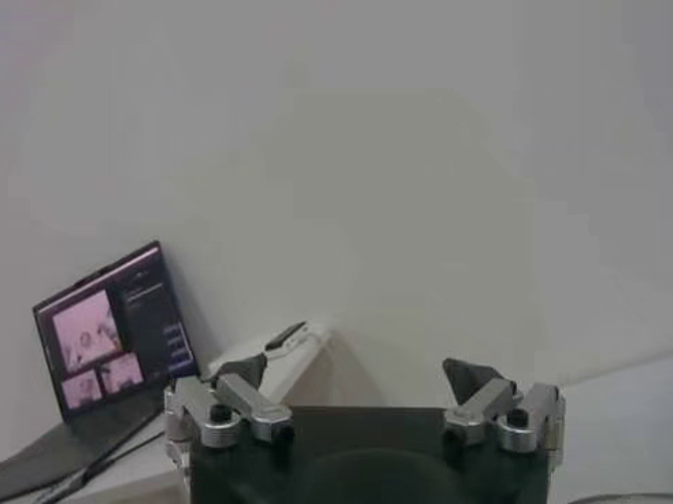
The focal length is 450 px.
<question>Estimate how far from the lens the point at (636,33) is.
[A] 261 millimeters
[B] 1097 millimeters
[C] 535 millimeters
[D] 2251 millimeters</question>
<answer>[C] 535 millimeters</answer>
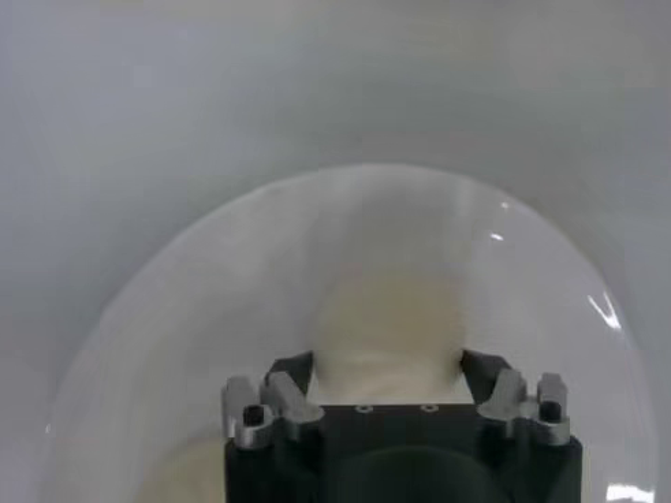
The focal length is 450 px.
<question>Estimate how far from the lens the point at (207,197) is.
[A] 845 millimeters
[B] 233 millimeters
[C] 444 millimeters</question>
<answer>[B] 233 millimeters</answer>
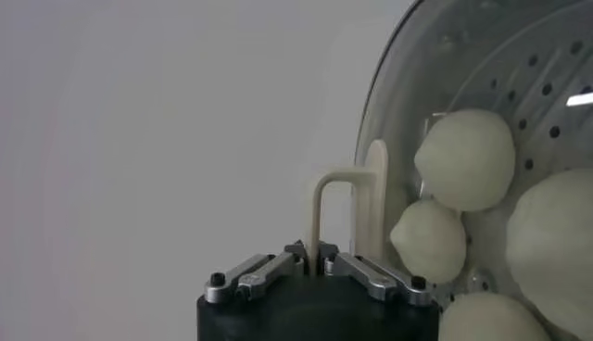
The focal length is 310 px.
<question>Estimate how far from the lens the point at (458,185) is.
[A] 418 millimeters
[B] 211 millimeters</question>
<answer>[B] 211 millimeters</answer>
